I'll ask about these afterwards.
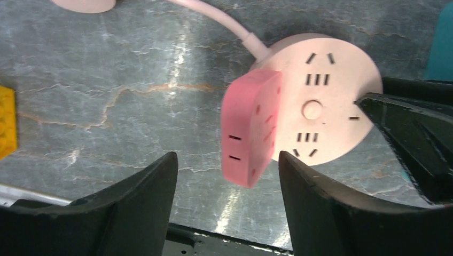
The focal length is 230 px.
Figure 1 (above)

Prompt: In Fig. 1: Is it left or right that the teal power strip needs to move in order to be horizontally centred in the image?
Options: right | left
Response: left

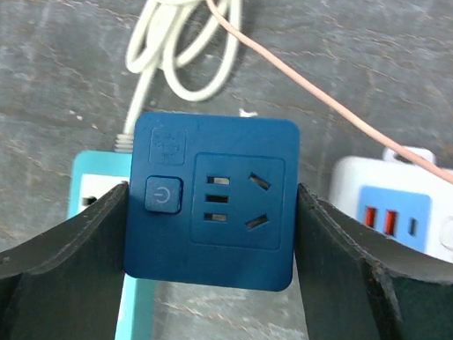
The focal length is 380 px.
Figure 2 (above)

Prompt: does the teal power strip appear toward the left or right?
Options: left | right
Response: left

